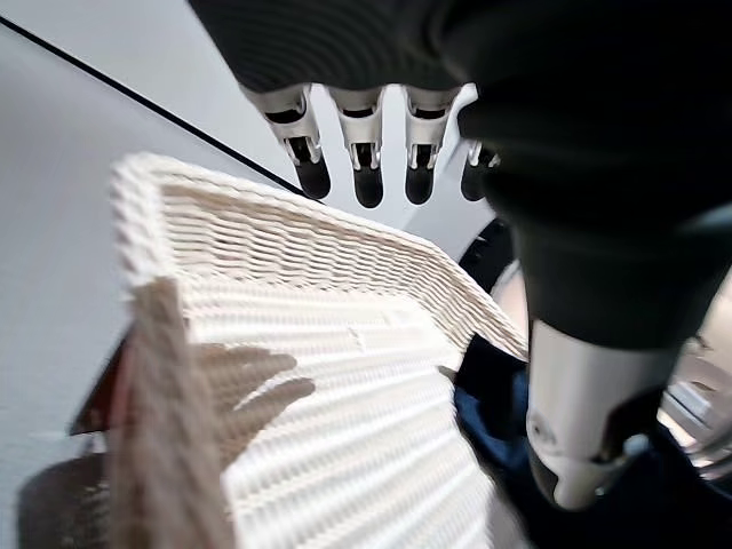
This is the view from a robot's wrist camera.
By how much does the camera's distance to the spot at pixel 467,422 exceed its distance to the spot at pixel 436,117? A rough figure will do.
approx. 150 millimeters
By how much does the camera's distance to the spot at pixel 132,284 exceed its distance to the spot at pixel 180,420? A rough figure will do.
approx. 20 millimeters
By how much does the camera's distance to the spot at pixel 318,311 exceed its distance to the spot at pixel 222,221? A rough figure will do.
approx. 45 millimeters
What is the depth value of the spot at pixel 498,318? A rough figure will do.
approx. 367 millimeters
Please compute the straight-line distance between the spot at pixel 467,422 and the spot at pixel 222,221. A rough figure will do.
approx. 234 millimeters
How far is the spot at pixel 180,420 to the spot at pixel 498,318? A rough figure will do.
approx. 323 millimeters
